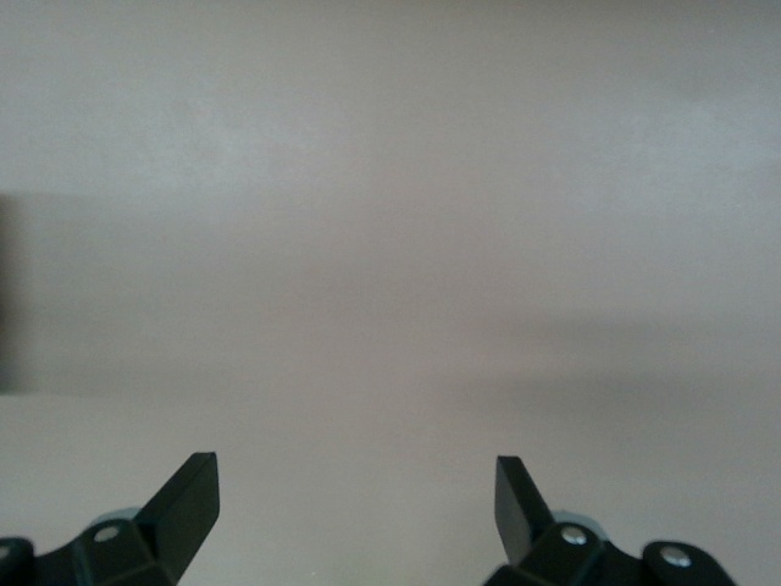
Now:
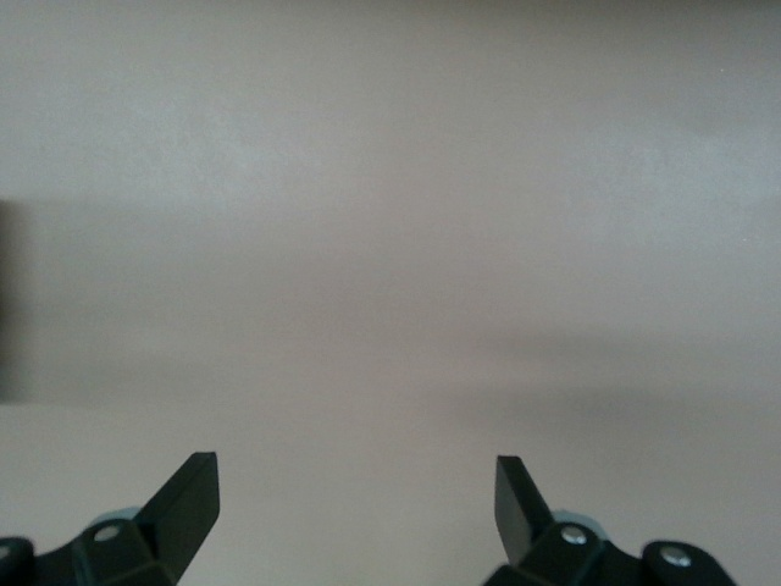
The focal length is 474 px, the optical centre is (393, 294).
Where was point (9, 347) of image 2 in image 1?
[9, 339]
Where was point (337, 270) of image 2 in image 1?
[327, 251]
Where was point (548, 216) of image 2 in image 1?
[537, 189]
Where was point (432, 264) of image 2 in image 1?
[422, 241]
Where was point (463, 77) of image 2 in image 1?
[445, 50]
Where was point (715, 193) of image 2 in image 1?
[707, 159]
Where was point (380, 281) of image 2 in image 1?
[370, 260]
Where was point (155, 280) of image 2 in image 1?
[148, 267]
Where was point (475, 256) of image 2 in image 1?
[464, 232]
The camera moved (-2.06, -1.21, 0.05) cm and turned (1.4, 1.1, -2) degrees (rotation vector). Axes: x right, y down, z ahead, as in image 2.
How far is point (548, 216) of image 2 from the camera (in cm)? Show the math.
Same point in image 1: (537, 189)
Lens distortion: small
With the camera's turn undone = (537, 189) rotated by (-1.4, -1.1, 2) degrees = (530, 207)
Shift in x = 530 - 548 = -18 px
Pixels from centre = 530 - 393 = 137 px
Depth = (focal length * move right - pixels from centre * move ahead) / shift = (474 * (-2.06) - 137 * 0.05) / (-18) = (-976.44 - 6.85) / (-18) = -983.29 / (-18) = 54.6 cm
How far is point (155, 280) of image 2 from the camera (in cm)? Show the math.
Same point in image 1: (148, 267)
Lens distortion: small
With the camera's turn undone = (148, 267) rotated by (-1.4, -1.1, 2) degrees = (138, 270)
Shift in x = 138 - 155 = -17 px
Pixels from centre = 138 - 393 = -255 px
Depth = (focal length * move right - pixels from centre * move ahead) / shift = (474 * (-2.06) - (-255) * 0.05) / (-17) = (-976.44 - (-12.75)) / (-17) = -963.69 / (-17) = 56.7 cm
